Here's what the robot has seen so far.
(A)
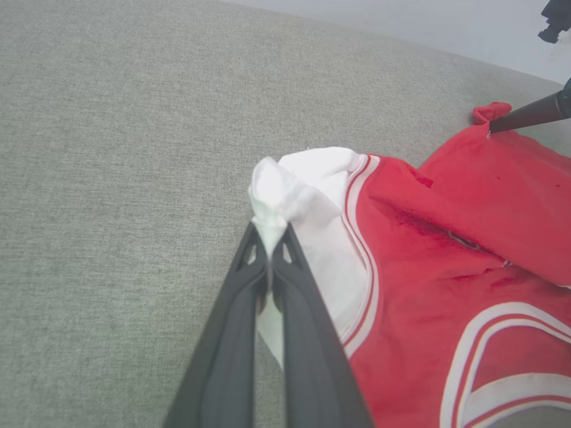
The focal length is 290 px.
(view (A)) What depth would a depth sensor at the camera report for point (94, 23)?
about 10.2 in
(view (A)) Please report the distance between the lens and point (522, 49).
about 25.4 in
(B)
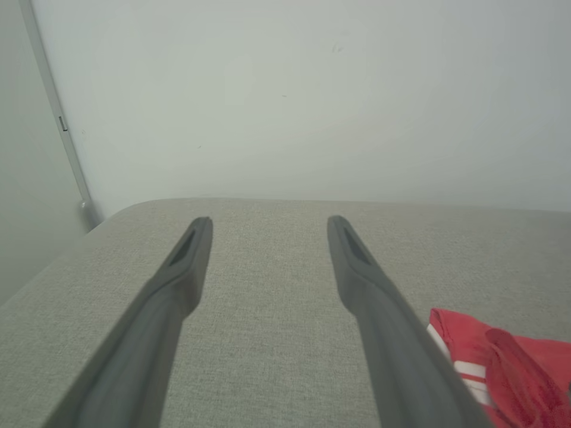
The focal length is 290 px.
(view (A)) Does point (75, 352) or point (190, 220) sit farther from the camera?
point (190, 220)
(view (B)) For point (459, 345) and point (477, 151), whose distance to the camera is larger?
point (477, 151)
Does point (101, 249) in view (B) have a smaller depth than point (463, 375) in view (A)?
no
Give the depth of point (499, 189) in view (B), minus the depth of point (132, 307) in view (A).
21.0 in
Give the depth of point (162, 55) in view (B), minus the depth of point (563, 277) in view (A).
16.2 in
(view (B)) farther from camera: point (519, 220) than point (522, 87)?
no
